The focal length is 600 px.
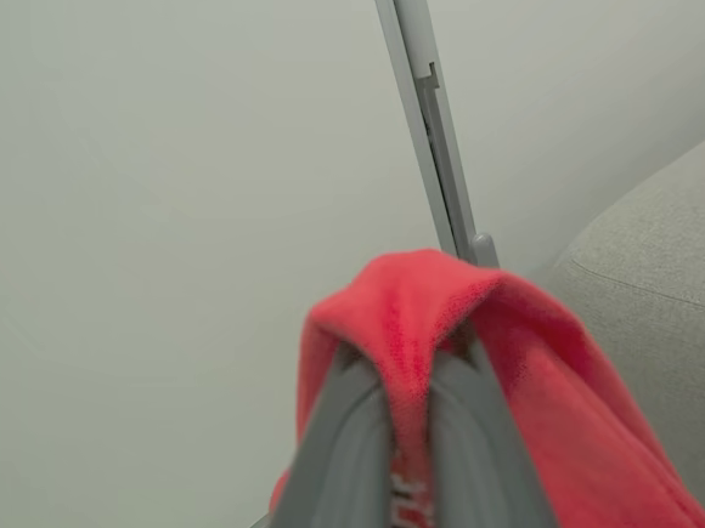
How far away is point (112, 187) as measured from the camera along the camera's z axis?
1.903ft

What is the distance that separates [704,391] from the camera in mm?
431

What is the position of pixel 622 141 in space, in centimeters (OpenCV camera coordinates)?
(48.2, -21.9, 100.0)

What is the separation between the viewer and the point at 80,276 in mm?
583

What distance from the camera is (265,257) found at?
68.2cm

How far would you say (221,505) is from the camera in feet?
2.36

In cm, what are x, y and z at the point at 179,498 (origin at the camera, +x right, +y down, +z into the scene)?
(-18.7, 25.6, 68.7)

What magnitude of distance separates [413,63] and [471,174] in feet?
0.59

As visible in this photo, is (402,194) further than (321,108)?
Yes

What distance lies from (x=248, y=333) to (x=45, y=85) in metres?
0.32

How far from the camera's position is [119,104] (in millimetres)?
567

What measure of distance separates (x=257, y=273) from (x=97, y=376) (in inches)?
7.25

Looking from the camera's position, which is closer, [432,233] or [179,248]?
[179,248]

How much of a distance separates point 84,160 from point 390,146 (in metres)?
0.34

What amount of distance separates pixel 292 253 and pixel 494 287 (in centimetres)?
60.8

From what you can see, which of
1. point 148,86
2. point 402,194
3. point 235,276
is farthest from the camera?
point 402,194

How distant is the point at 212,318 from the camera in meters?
0.66

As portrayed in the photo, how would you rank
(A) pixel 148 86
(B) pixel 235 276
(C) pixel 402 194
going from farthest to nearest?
(C) pixel 402 194 > (B) pixel 235 276 > (A) pixel 148 86

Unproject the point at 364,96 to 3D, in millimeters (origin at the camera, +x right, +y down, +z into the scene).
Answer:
(15, -201, 705)

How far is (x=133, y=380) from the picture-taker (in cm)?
63.1

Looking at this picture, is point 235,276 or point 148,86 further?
point 235,276

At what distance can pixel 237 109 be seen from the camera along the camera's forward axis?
62.8cm

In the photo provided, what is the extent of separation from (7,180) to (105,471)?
301 mm
